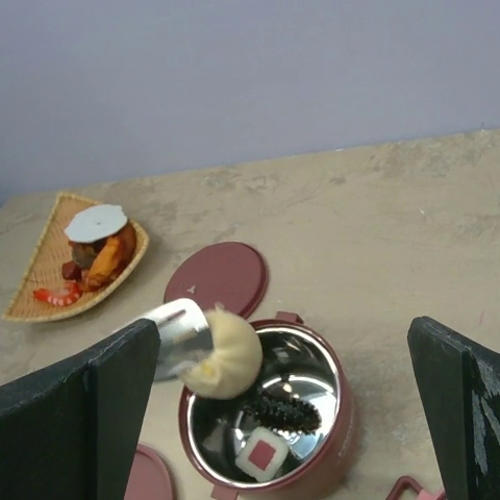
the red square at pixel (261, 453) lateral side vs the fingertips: left
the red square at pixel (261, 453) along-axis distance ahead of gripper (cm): 8.9
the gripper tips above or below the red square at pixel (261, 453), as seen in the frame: above
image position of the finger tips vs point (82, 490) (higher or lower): higher
